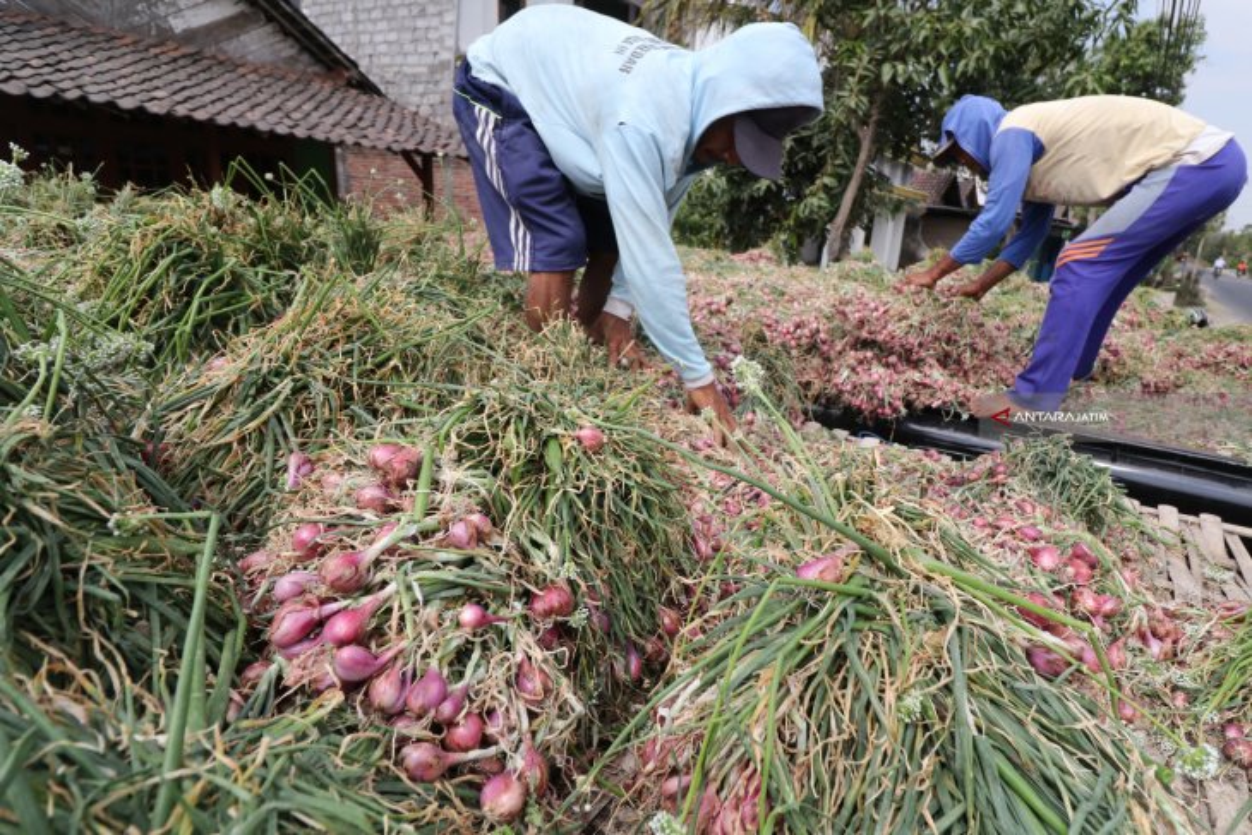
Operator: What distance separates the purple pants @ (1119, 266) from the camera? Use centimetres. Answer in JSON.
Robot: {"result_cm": 249.0}
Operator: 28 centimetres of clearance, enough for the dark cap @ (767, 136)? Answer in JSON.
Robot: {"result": true}
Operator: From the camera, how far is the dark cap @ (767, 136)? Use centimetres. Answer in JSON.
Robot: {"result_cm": 170.1}
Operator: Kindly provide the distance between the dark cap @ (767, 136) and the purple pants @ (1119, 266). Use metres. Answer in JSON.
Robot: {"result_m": 1.467}
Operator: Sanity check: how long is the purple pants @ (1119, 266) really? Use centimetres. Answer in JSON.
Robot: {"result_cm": 105.3}
